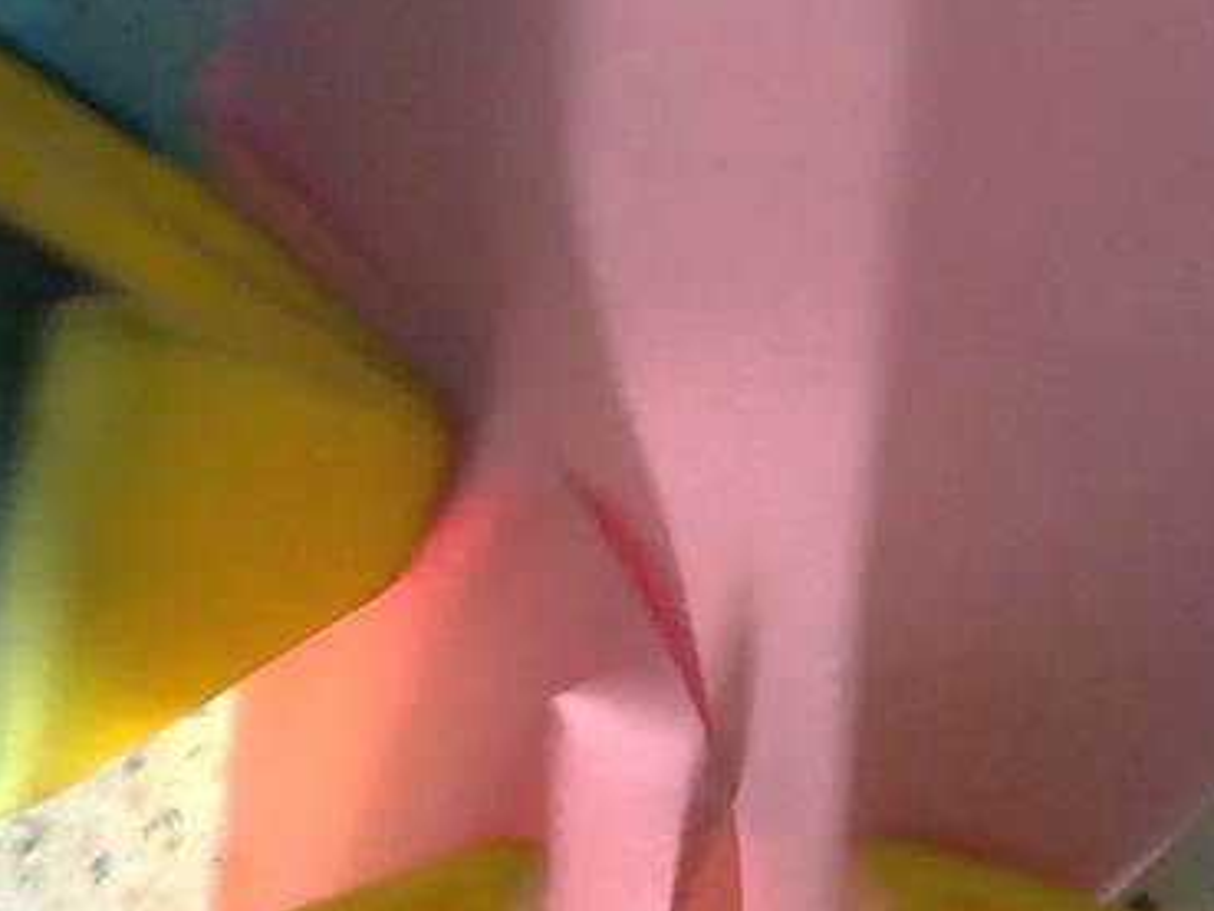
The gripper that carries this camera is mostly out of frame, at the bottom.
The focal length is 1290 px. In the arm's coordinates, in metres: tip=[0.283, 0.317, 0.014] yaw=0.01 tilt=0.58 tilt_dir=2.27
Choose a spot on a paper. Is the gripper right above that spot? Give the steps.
Paper: at (1107, 215)
Spot straight below the gripper: (720, 885)
Error right in the picture ≈ 0.027 m
Error up in the picture ≈ 0.049 m
Picture right, in the arm's axes = (cos(yaw), sin(yaw)) = (cos(0.01), sin(0.01)) = (1.000, 0.010)
Picture up, in the arm's axes = (-sin(yaw), cos(yaw)) = (-0.010, 1.000)
Move = error right × picture right + error up × picture up = 0.027 × (1.000, 0.010) + 0.049 × (-0.010, 1.000) = (0.027, 0.049) m
Target = tip + move = (0.283, 0.317) + (0.027, 0.049) = (0.310, 0.366) m
Distance to move = √(0.027² + 0.049²) = 0.056 m
Lined up (within 0.02 m)? 0.056 ≥ 0.02, so no
